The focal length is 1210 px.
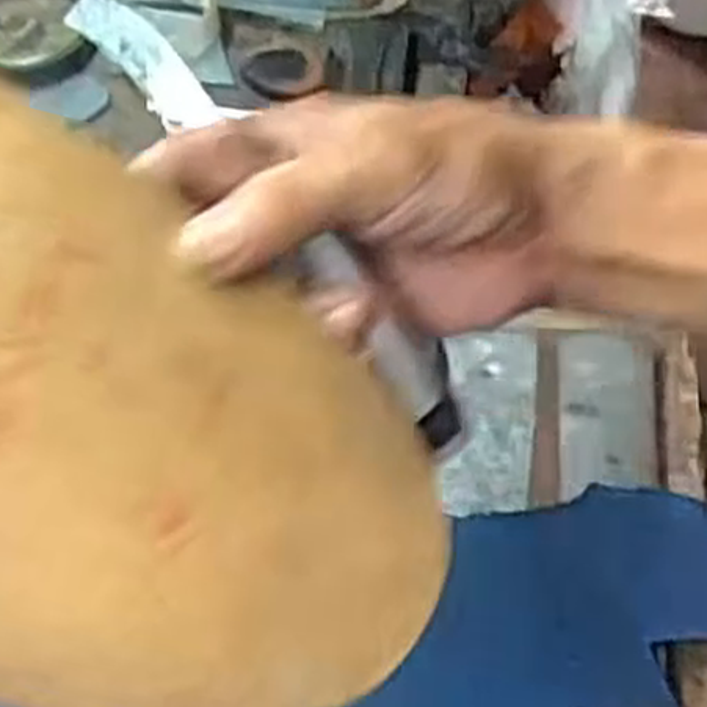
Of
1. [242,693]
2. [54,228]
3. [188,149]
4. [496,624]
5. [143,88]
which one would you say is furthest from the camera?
[143,88]

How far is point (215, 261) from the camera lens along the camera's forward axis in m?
0.324

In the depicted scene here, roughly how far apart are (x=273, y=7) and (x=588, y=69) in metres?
0.359

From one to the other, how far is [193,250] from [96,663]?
0.354 ft

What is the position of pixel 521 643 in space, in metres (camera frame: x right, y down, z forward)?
(0.064, 0.111, 0.480)

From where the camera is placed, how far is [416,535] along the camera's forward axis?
32.7 cm

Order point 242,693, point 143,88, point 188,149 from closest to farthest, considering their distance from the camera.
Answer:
point 242,693 < point 188,149 < point 143,88

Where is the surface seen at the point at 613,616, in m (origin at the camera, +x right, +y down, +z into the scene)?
(0.101, 0.102, 0.488)

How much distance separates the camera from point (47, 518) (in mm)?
284

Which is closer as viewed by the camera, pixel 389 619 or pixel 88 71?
pixel 389 619

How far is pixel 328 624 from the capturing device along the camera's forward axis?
29.8cm

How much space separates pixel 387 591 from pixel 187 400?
0.229 ft

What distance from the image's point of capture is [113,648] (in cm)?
27.9

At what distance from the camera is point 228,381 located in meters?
0.318

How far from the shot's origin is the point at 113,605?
28.2 cm

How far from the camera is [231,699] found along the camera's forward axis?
284mm

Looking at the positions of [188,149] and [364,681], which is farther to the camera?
[188,149]

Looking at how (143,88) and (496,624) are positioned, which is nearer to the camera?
(496,624)

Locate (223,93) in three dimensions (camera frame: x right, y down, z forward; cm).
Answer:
(-8.1, -16.3, 74.5)

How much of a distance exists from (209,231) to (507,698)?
0.782 ft

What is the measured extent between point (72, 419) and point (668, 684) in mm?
282

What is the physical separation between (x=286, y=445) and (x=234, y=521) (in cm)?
2.7

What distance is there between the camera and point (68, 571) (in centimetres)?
28.1
